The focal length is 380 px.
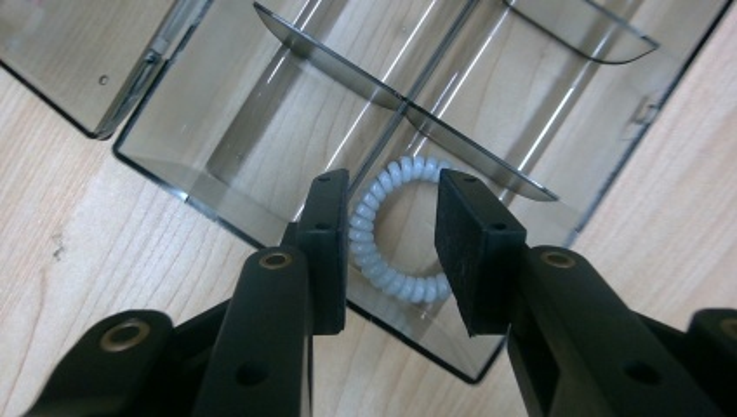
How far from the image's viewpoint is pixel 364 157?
0.15 m

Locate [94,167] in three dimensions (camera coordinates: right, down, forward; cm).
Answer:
(-11.1, -1.7, 15.1)

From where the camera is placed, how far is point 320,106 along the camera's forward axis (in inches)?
5.86

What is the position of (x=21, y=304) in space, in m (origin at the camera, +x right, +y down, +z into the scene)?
(-0.141, 0.039, 0.153)

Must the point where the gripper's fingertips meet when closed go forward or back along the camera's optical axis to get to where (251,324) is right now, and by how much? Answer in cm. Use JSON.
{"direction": "back", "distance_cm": 5.2}

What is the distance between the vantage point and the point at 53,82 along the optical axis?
0.487ft

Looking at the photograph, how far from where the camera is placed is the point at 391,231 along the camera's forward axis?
0.15 metres

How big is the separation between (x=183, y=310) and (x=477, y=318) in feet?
0.40

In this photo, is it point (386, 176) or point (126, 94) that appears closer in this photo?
point (126, 94)

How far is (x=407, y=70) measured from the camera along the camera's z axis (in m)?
0.15

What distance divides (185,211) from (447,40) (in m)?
0.12

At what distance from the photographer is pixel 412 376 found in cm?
15.2

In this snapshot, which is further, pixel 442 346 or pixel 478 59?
pixel 478 59

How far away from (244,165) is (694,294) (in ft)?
0.62

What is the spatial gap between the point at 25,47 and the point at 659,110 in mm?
224

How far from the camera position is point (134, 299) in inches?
5.99

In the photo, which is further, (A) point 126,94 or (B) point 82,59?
(B) point 82,59

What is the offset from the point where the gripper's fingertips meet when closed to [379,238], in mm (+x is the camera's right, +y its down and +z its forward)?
(-5, 10, 39)

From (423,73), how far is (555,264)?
0.10 meters

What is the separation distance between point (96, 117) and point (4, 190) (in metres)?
0.05

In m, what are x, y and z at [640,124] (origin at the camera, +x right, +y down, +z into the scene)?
(0.076, -0.024, 0.105)

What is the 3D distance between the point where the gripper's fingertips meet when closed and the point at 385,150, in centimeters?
4.5

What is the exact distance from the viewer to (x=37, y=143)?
0.15 m

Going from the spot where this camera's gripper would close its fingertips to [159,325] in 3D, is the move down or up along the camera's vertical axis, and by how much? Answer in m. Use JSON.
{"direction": "down", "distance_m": 0.017}

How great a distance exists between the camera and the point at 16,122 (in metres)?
0.15
